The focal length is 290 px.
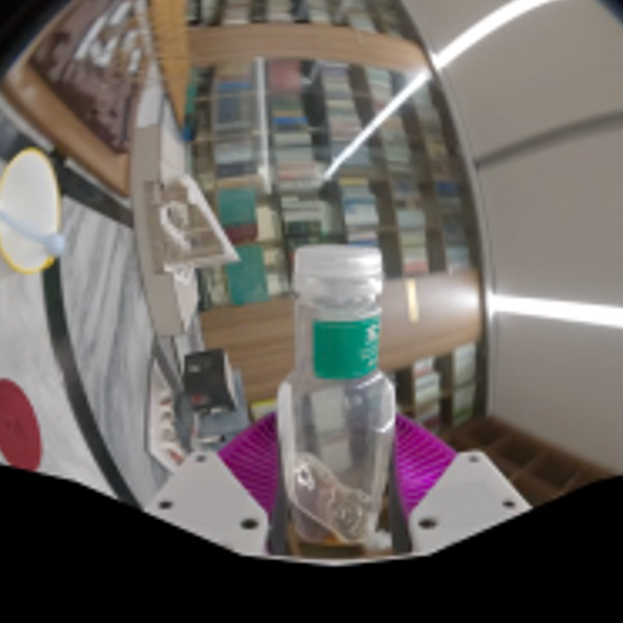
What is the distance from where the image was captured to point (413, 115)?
2.334m

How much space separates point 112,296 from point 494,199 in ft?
10.069

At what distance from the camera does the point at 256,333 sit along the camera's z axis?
2.145m

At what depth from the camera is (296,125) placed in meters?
2.095

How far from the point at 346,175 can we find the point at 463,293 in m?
1.592

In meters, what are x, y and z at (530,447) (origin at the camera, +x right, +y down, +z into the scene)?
(2.244, 1.468, 2.145)

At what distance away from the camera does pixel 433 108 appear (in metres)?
2.388

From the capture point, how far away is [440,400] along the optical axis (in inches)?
107.47

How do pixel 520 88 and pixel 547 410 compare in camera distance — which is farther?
pixel 547 410

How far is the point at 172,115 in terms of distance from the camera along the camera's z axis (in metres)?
0.937

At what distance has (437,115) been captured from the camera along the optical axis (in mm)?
2402

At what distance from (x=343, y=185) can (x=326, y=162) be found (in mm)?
247

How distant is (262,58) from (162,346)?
275.3 cm

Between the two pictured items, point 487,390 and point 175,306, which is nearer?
point 175,306

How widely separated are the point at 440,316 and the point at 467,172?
1.540m

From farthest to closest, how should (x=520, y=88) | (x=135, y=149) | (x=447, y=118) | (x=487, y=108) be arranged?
(x=447, y=118), (x=487, y=108), (x=520, y=88), (x=135, y=149)

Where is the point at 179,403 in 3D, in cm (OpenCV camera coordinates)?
(-31.8, 21.9, 62.3)

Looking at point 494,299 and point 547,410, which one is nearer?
point 547,410

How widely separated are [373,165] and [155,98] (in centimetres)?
201.3

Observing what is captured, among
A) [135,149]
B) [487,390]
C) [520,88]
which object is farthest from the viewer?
[487,390]

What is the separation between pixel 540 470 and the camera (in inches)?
74.17

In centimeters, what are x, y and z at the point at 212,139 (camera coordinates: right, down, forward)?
(-82.1, -135.9, 194.9)

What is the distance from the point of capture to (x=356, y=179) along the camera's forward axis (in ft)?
7.377
